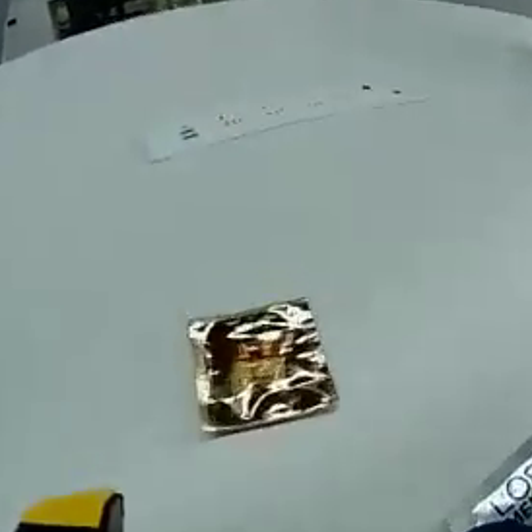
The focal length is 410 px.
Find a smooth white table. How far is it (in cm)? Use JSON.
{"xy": [37, 270], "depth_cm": 22.1}
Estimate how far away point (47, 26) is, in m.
1.27
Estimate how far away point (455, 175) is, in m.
0.31
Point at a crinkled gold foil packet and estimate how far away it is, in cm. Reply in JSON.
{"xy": [261, 365], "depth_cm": 19.6}
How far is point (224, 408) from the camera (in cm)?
18.2
